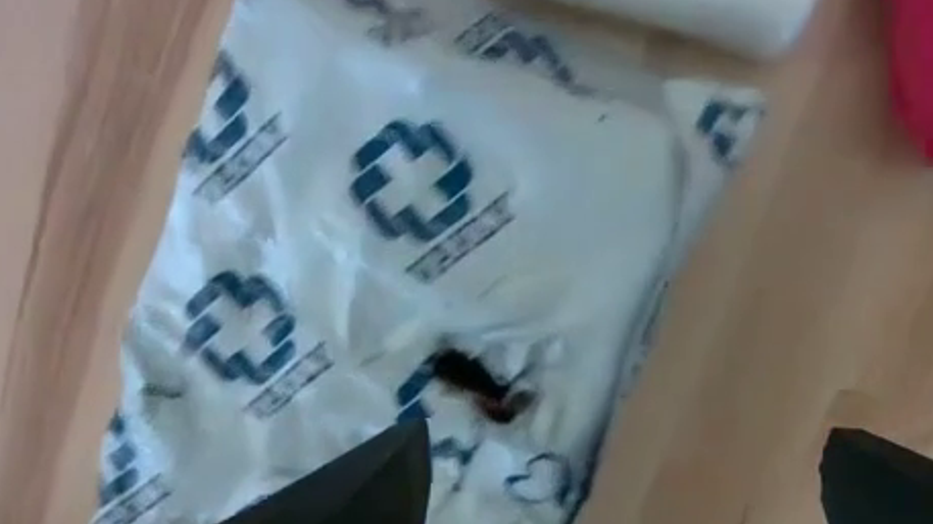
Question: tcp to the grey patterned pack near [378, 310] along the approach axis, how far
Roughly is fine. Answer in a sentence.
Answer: The gripper's remaining advance to be level with the grey patterned pack near [378, 310] is 3 centimeters.

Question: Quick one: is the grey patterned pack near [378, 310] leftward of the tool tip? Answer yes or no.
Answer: yes

